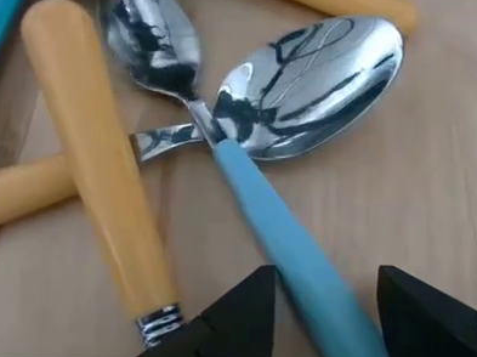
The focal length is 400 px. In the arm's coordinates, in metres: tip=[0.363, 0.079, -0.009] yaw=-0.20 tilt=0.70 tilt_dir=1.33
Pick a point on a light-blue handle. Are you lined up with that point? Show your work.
Light-blue handle: at (304, 266)
Spot straight below the gripper: (324, 279)
Gap right in the image ≈ -0.007 m
Gap up in the image ≈ 0.003 m
Image right, in the arm's axes = (cos(yaw), sin(yaw)) = (cos(-0.20), sin(-0.20)) = (0.980, -0.199)
Image up, in the arm's axes = (-sin(yaw), cos(yaw)) = (0.199, 0.980)
Move = gap right × image right + gap up × image up = -0.007 × (0.980, -0.199) + 0.003 × (0.199, 0.980) = (-0.006, 0.004) m
Target = tip + move = (0.363, 0.079) + (-0.006, 0.004) = (0.357, 0.083) m
Distance to move = √((-0.006)² + 0.004²) = 0.007 m
Lined up (within 0.02 m)? 0.007 < 0.02, so yes
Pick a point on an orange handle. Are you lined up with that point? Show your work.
Orange handle: at (96, 151)
Spot straight below the gripper: (324, 279)
Gap right in the image ≈ -0.061 m
Gap up in the image ≈ 0.030 m
Image right, in the arm's axes = (cos(yaw), sin(yaw)) = (cos(-0.20), sin(-0.20)) = (0.980, -0.199)
Image up, in the arm's axes = (-sin(yaw), cos(yaw)) = (0.199, 0.980)
Move = gap right × image right + gap up × image up = -0.061 × (0.980, -0.199) + 0.030 × (0.199, 0.980) = (-0.054, 0.042) m
Target = tip + move = (0.363, 0.079) + (-0.054, 0.042) = (0.309, 0.121) m
Distance to move = √((-0.054)² + 0.042²) = 0.068 m
Lined up (within 0.02 m)? 0.068 ≥ 0.02, so no
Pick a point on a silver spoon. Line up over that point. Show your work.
Silver spoon: at (314, 77)
Spot straight below the gripper: (324, 279)
Gap right in the image ≈ -0.003 m
Gap up in the image ≈ 0.055 m
Image right, in the arm's axes = (cos(yaw), sin(yaw)) = (cos(-0.20), sin(-0.20)) = (0.980, -0.199)
Image up, in the arm's axes = (-sin(yaw), cos(yaw)) = (0.199, 0.980)
Move = gap right × image right + gap up × image up = -0.003 × (0.980, -0.199) + 0.055 × (0.199, 0.980) = (0.008, 0.054) m
Target = tip + move = (0.363, 0.079) + (0.008, 0.054) = (0.371, 0.133) m
Distance to move = √(0.008² + 0.054²) = 0.055 m
Lined up to begin with (within 0.02 m)? 0.055 ≥ 0.02, so no
